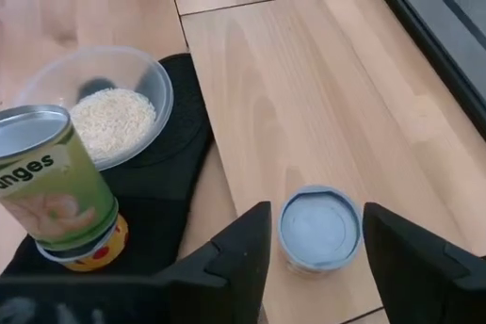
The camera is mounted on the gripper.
By how much, and which way, is the silver lid seen at (25, 126) off to the side of the gripper? left by 19.8 cm
What distance is the green can seen at (49, 186) from the robot's fingertips? 20.9 cm
would 20 cm of forward travel leave the gripper short of the silver lid seen at (25, 126) no
